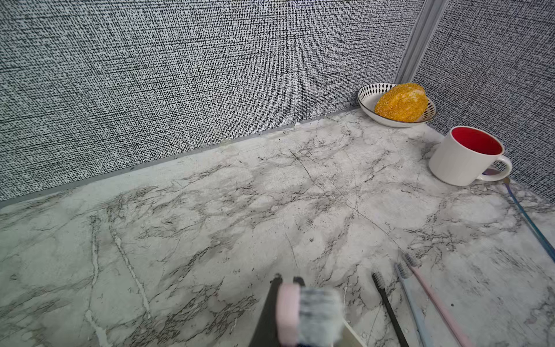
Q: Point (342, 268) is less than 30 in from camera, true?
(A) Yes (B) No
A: (A)
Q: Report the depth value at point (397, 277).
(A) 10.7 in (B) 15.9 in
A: (A)
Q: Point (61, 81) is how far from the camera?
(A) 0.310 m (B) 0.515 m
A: (A)
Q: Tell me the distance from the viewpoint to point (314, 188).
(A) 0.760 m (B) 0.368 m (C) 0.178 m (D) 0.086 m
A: (B)
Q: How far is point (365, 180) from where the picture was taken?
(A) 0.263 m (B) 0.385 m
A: (B)
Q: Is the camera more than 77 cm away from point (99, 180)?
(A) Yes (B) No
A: (B)
